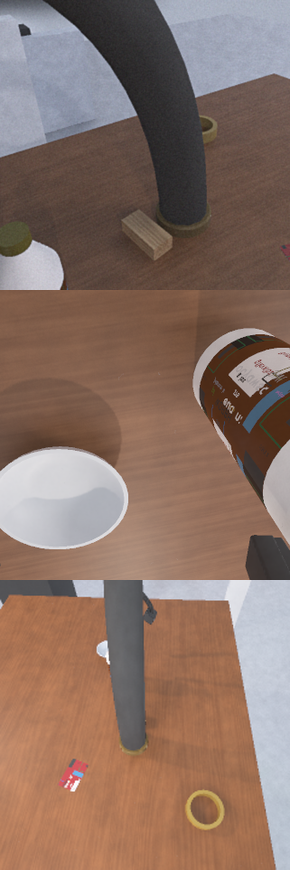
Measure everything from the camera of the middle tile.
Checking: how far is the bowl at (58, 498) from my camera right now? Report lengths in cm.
Roughly 24.8 centimetres from the viewpoint.
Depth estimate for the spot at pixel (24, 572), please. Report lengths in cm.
Maybe 29.5 centimetres.
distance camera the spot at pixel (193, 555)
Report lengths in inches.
Roughly 12.6 inches from the viewpoint.
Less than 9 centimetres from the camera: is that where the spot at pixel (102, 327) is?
Nope
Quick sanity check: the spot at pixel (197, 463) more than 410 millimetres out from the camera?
Nope
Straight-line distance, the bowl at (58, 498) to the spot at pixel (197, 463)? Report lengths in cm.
Straight line: 11.3 centimetres.
